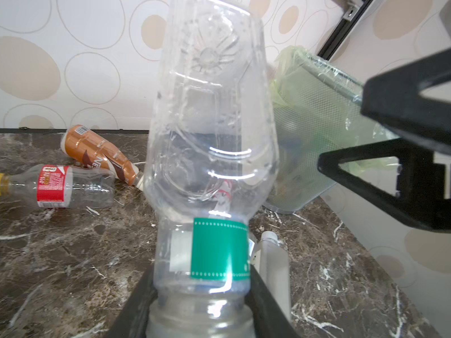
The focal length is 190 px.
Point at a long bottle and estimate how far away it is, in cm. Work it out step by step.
Position in the image: (50, 186)
Edges: (48, 207), (50, 165)
Apparent size = √((50 − 48)² + (207 − 165)²) = 42 px
Real size ≈ 5.8 cm
Depth = focal length × real size ÷ apparent size = 190 × 5.8 ÷ 42 = 26.2 cm
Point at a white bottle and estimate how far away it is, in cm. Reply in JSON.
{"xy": [269, 258], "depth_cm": 32.2}
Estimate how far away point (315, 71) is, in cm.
30.3
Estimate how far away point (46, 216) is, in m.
0.291
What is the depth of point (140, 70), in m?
0.430
